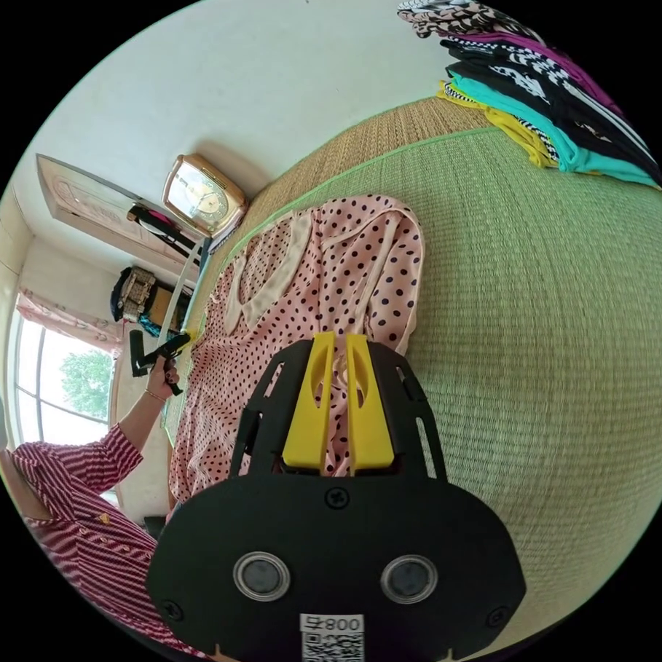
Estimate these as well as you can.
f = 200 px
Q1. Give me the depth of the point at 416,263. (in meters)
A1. 0.189

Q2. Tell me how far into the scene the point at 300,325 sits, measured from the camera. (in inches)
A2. 11.0

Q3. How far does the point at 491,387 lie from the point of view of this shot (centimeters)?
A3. 12.5

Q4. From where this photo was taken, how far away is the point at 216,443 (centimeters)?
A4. 34.4

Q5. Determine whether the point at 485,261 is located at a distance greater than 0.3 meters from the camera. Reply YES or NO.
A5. NO

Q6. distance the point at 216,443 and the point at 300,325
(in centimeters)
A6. 31.4

